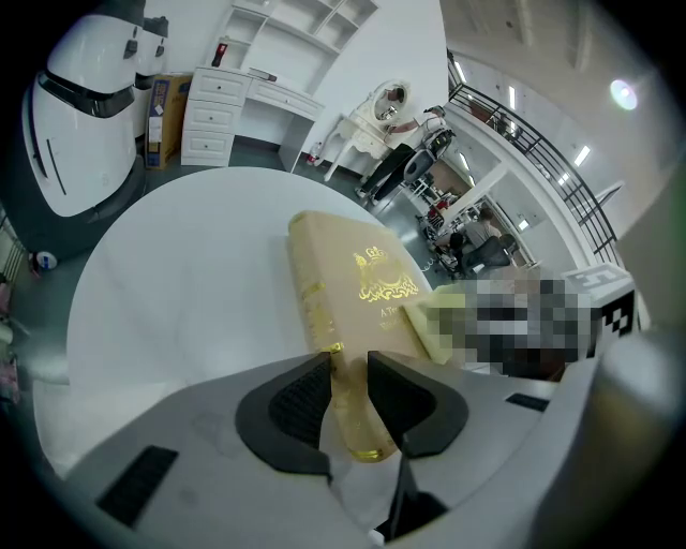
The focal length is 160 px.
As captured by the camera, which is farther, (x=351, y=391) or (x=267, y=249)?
(x=267, y=249)

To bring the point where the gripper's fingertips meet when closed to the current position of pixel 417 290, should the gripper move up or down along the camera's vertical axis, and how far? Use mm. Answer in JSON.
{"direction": "up", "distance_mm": 34}

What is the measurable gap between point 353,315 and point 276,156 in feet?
7.06

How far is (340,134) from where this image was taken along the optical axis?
1.58 metres

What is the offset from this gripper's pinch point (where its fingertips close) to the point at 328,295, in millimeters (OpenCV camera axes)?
(-22, -37, 11)

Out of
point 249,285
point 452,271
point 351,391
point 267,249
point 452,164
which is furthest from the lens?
point 452,164

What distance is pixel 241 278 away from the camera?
0.438 feet

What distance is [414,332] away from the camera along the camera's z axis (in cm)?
14.9

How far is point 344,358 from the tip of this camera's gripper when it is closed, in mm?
12

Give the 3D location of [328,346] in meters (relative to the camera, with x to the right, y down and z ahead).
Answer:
(-0.013, 0.053, 0.111)

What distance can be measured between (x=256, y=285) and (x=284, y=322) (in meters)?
0.04

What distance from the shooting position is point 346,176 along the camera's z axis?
7.771 ft

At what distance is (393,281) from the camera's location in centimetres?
17.2

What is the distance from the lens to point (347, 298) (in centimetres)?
12.9

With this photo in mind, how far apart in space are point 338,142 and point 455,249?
236.0 cm

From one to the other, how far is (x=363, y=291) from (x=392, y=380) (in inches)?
3.20

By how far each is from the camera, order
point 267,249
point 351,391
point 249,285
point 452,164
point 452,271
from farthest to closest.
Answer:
point 452,164
point 452,271
point 267,249
point 249,285
point 351,391

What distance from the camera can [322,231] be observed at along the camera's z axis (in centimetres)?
15.3

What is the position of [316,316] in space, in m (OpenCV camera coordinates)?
(-0.023, 0.034, 0.123)

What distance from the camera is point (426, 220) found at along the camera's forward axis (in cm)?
338.7

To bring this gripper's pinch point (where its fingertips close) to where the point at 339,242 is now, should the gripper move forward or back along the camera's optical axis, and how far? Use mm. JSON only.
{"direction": "forward", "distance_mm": 48}

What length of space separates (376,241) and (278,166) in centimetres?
182.6

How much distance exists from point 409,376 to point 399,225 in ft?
8.70

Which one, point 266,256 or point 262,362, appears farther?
point 266,256

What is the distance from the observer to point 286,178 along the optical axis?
249mm

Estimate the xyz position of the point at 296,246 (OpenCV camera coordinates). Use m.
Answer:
(-0.048, -0.027, 0.149)

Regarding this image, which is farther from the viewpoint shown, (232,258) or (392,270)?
(392,270)
